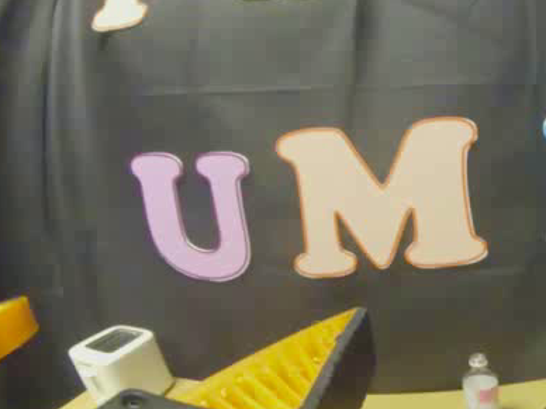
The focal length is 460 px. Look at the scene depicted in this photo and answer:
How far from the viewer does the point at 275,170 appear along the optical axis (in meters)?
0.879

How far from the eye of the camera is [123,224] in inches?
39.26

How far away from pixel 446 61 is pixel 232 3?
465 millimetres

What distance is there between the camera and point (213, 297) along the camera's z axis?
974 millimetres

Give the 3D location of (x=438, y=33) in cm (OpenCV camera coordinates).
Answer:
(29.9, -37.2, 75.9)

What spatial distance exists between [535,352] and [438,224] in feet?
1.375

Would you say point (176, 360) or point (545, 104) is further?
point (176, 360)

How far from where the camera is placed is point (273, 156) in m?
0.874

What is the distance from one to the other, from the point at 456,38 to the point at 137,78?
68.1 cm

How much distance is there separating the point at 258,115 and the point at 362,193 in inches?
10.27

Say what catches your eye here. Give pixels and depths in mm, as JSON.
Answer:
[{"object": "little bottle", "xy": [481, 391], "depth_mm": 682}]

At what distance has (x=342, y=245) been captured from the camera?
2.883 ft

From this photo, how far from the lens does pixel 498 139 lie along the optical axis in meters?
0.769

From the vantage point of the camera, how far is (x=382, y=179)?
0.829 m

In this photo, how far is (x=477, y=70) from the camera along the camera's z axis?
0.753 meters

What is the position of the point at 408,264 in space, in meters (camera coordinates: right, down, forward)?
(0.257, 0.137, 0.853)

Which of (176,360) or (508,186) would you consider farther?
(176,360)

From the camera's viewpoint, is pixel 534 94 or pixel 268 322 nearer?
pixel 534 94
